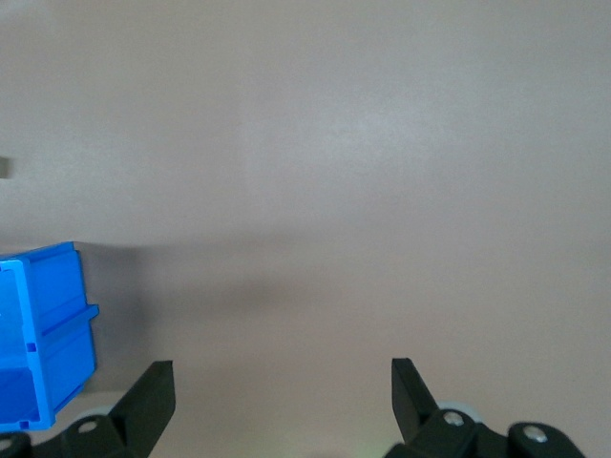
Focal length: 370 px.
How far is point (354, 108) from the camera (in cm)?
59.9
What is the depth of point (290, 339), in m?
0.67
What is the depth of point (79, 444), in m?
0.10
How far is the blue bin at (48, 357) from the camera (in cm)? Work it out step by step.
True span: about 26.7 cm
Edges: (49, 247), (49, 426)
Apparent span = 426 - 247 = 179 px
Distance = focal length * true span / apparent span = 370 * 26.7 / 179 = 55.2 cm
